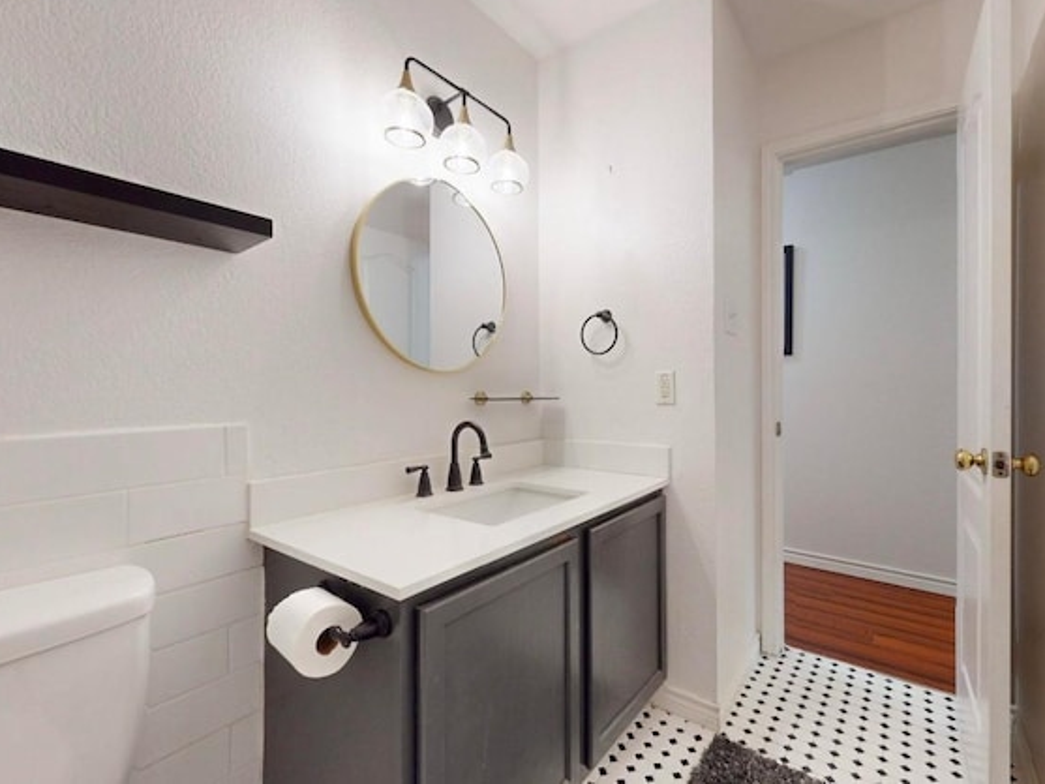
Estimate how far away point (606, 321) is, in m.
1.926
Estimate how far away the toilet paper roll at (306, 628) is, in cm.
91.1
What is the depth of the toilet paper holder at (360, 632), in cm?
91.7
